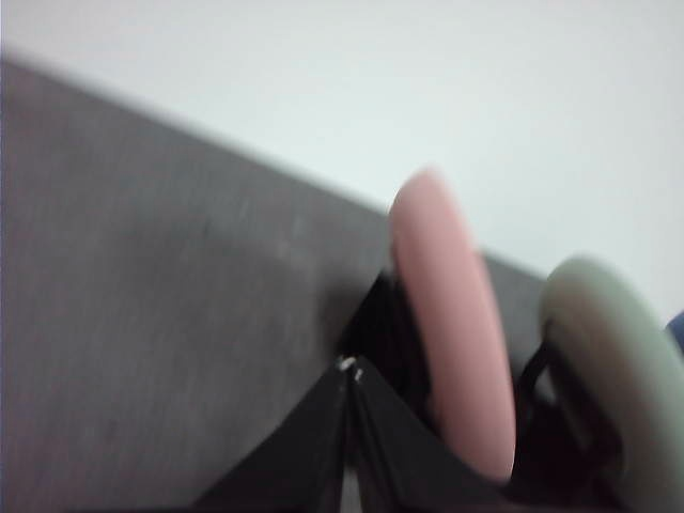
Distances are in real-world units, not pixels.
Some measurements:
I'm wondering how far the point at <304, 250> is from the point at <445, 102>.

It's about 0.333 meters.

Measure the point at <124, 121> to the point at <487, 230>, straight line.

Around 0.553 meters.

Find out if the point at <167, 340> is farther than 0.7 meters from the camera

no

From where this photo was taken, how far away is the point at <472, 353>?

Its depth is about 0.219 meters.

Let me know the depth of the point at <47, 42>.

Close to 0.629 meters.

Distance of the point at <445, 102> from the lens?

About 0.694 meters.

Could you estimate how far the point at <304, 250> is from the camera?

That's 0.520 meters.

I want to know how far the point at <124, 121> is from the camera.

I'd say 0.587 meters.

